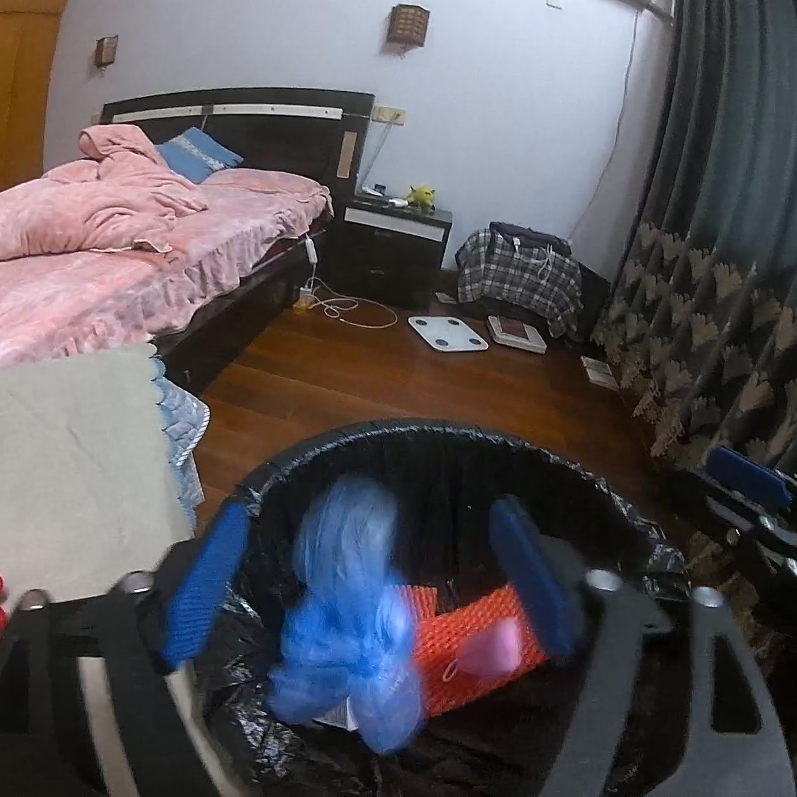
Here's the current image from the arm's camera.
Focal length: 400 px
<question>I need the width of the nightstand at (x=395, y=244). (in centimetres) Just the number.</question>
<answer>50.7</answer>
<question>the depth at the nightstand at (x=395, y=244) in centimetres? Just the number.</question>
<answer>169.9</answer>
<question>Which is further into the scene, the pink bed at (x=43, y=277) or the black-lined trash bin at (x=434, y=430)?</question>
<answer>pink bed</answer>
<question>Need the closer of the floor scale at (x=447, y=334) and the beige cloth at (x=43, y=446) to the camera.</question>
<answer>beige cloth</answer>
